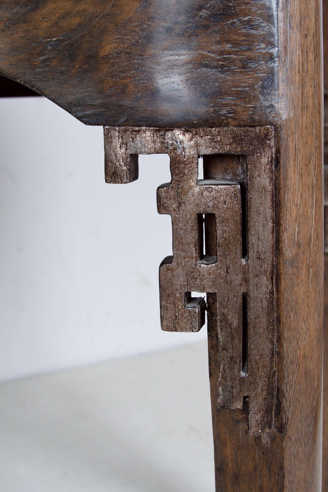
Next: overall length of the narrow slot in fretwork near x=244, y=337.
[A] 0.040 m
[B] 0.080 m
[A] 0.040 m
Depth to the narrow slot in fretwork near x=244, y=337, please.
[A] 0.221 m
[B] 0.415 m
[B] 0.415 m
